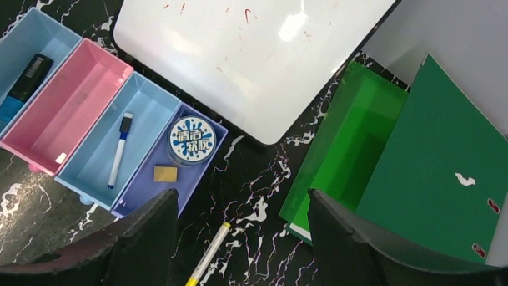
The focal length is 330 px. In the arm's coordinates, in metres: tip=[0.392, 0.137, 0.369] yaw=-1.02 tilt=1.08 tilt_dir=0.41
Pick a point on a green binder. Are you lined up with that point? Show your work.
Green binder: pixel (436, 189)
Going straight down, the gripper lands at: (184, 210)
Gap right in the picture ≈ 0.350 m
Gap up in the picture ≈ 0.026 m
Picture right, in the arm's axes = (cos(yaw), sin(yaw)) = (cos(-1.02), sin(-1.02)) = (0.523, -0.852)
Picture up, in the arm's axes = (-sin(yaw), cos(yaw)) = (0.852, 0.523)
Move = gap right × picture right + gap up × picture up = 0.350 × (0.523, -0.852) + 0.026 × (0.852, 0.523) = (0.205, -0.285) m
Target = tip + move = (0.392, 0.137) + (0.205, -0.285) = (0.597, -0.148) m
Length of the move = √(0.205² + (-0.285)²) = 0.351 m
Lined up (within 0.02 m)? 0.351 ≥ 0.02, so no
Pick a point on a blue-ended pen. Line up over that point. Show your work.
Blue-ended pen: pixel (127, 118)
Going straight down, the gripper lands at: (184, 210)
Gap right in the picture ≈ -0.087 m
Gap up in the picture ≈ 0.131 m
Picture right, in the arm's axes = (cos(yaw), sin(yaw)) = (cos(-1.02), sin(-1.02)) = (0.523, -0.852)
Picture up, in the arm's axes = (-sin(yaw), cos(yaw)) = (0.852, 0.523)
Move = gap right × picture right + gap up × picture up = -0.087 × (0.523, -0.852) + 0.131 × (0.852, 0.523) = (0.066, 0.143) m
Target = tip + move = (0.392, 0.137) + (0.066, 0.143) = (0.458, 0.280) m
Length of the move = √(0.066² + 0.143²) = 0.157 m
Lined up to begin with (within 0.02 m)? 0.157 ≥ 0.02, so no
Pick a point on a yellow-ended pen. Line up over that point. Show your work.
Yellow-ended pen: pixel (197, 274)
Going straight down, the gripper lands at: (184, 210)
Gap right in the picture ≈ 0.019 m
Gap up in the picture ≈ -0.091 m
Picture right, in the arm's axes = (cos(yaw), sin(yaw)) = (cos(-1.02), sin(-1.02)) = (0.523, -0.852)
Picture up, in the arm's axes = (-sin(yaw), cos(yaw)) = (0.852, 0.523)
Move = gap right × picture right + gap up × picture up = 0.019 × (0.523, -0.852) + (-0.091) × (0.852, 0.523) = (-0.068, -0.064) m
Target = tip + move = (0.392, 0.137) + (-0.068, -0.064) = (0.324, 0.073) m
Length of the move = √((-0.068)² + (-0.064)²) = 0.093 m
Lined up to begin with (within 0.02 m)? 0.093 ≥ 0.02, so no
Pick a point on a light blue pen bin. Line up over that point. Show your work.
Light blue pen bin: pixel (37, 33)
Going straight down, the gripper lands at: (184, 210)
Gap right in the picture ≈ -0.208 m
Gap up in the picture ≈ 0.238 m
Picture right, in the arm's axes = (cos(yaw), sin(yaw)) = (cos(-1.02), sin(-1.02)) = (0.523, -0.852)
Picture up, in the arm's axes = (-sin(yaw), cos(yaw)) = (0.852, 0.523)
Move = gap right × picture right + gap up × picture up = -0.208 × (0.523, -0.852) + 0.238 × (0.852, 0.523) = (0.094, 0.302) m
Target = tip + move = (0.392, 0.137) + (0.094, 0.302) = (0.486, 0.439) m
Length of the move = √(0.094² + 0.302²) = 0.316 m
Lined up to begin with (within 0.02 m)? 0.316 ≥ 0.02, so no
